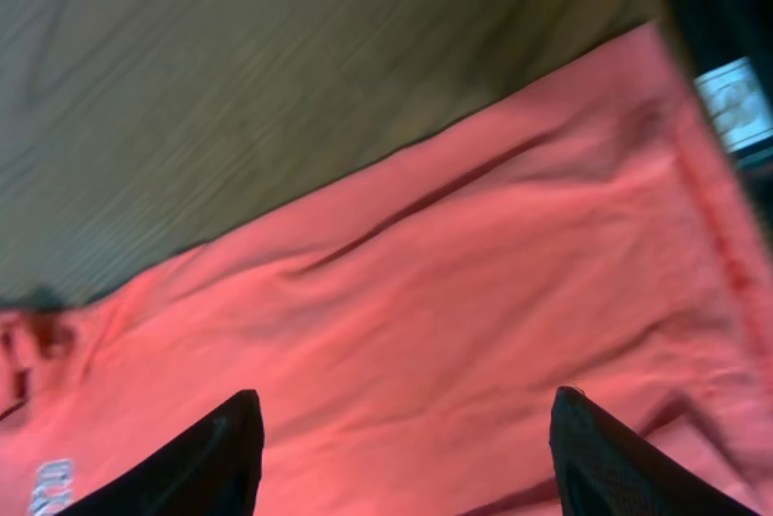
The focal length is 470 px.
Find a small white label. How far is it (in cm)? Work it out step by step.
Pixel: (727, 85)
Endpoints: (720, 68), (753, 142)
Apparent size = √((753 - 720)² + (142 - 68)²) = 81 px
Physical size ≈ 3.5 cm
Depth = focal length × physical size / apparent size = 470 × 3.5 / 81 = 20.3 cm
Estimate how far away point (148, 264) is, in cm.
33.3
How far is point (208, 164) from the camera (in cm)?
30.9
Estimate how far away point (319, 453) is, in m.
0.288
